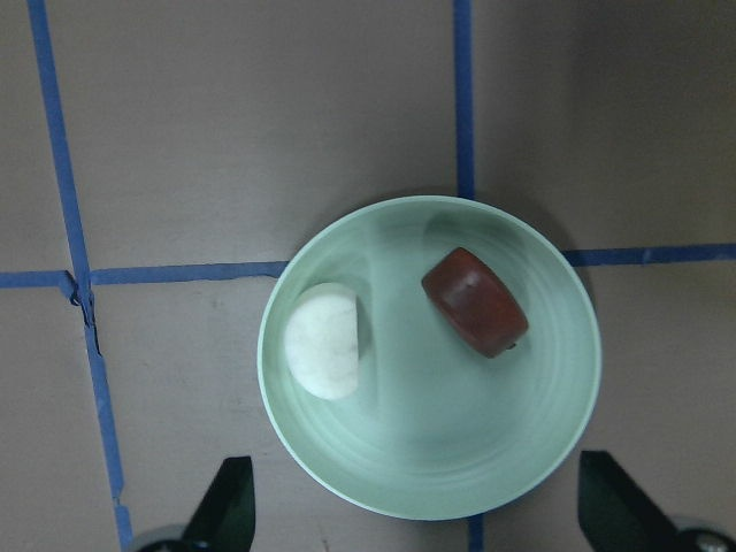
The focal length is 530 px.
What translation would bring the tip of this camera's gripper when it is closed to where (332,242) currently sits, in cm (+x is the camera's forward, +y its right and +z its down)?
(13.9, -3.4, -7.8)

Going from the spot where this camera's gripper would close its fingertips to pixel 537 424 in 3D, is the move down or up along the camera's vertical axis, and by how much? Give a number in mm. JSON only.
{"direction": "down", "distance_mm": 34}

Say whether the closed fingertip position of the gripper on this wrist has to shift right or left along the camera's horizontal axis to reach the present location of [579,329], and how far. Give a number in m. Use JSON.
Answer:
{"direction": "right", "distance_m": 0.108}

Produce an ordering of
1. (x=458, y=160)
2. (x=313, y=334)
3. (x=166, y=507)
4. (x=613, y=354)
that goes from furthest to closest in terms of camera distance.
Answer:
(x=166, y=507)
(x=613, y=354)
(x=458, y=160)
(x=313, y=334)

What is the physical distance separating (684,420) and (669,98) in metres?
0.200

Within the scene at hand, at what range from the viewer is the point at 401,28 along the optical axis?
0.972 feet

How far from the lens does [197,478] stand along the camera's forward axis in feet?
1.173

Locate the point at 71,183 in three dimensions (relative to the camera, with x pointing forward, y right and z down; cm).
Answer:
(31.7, -17.8, -5.6)

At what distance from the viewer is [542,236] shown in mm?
290

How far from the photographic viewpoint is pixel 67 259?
327 millimetres

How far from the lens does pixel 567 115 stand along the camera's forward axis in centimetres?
30.4

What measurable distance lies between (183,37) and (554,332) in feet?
0.898

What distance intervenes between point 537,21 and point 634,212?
12.3 cm

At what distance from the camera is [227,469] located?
0.447 ft

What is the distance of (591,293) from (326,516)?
0.748 ft

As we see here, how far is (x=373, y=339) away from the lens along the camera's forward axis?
0.328m

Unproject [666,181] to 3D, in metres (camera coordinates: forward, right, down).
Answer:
(0.311, 0.172, -0.057)

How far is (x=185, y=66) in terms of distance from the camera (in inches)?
11.91

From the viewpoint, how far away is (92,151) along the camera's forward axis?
0.313 metres

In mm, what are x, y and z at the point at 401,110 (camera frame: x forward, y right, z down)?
(306, 18, -96)

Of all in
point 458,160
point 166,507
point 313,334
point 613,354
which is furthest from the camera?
point 166,507

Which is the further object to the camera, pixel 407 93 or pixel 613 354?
pixel 613 354

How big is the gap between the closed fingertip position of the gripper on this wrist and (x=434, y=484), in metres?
0.195

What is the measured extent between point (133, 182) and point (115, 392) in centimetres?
13.6

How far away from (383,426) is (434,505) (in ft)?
0.188

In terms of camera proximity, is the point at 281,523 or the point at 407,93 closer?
the point at 407,93
